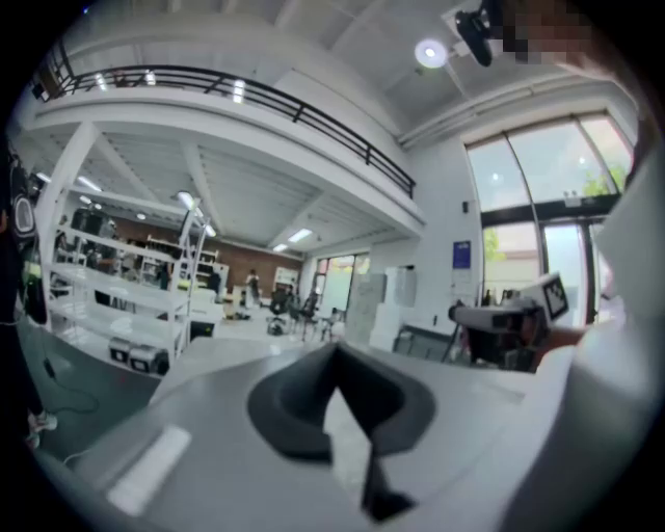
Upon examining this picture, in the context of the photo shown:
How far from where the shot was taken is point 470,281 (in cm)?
184.4

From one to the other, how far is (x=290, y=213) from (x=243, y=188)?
1098 millimetres

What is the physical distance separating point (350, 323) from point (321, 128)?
3.621 metres

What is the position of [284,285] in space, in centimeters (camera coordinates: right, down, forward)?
(-163.4, 65.3, 519.2)

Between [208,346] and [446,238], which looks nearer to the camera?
[208,346]

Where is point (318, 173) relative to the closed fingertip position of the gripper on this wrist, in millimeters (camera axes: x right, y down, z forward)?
(-156, -1077, 1453)

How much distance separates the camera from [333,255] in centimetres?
499.8

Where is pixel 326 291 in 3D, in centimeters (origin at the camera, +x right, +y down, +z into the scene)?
(-17.1, 83.0, 506.0)

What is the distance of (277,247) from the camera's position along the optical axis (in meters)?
5.053

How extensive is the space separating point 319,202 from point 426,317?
2567mm

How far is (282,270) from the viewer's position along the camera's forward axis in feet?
16.922

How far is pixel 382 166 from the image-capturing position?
252.2 cm

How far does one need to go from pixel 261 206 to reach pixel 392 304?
3.190 meters

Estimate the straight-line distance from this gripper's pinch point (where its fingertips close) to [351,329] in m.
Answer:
3.378

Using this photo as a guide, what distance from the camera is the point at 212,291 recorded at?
2027 millimetres

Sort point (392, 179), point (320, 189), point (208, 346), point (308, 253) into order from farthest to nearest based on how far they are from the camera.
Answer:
1. point (308, 253)
2. point (392, 179)
3. point (320, 189)
4. point (208, 346)

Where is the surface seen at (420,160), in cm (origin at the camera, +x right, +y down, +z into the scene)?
(203.2, -243.9, 292.0)

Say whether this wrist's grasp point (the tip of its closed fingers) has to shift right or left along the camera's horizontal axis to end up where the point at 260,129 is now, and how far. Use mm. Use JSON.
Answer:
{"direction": "left", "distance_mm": 746}

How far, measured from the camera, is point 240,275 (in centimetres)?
508.5

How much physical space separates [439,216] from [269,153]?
9.201ft

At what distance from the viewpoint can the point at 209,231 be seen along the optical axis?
3.938 meters

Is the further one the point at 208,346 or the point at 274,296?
the point at 274,296

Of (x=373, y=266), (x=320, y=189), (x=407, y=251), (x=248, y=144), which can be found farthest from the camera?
(x=373, y=266)

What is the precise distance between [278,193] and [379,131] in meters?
2.549

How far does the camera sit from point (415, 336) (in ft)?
6.595

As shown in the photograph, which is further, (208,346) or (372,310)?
(372,310)

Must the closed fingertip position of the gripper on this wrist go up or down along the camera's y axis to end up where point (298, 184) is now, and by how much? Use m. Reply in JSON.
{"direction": "up", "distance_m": 1.302}
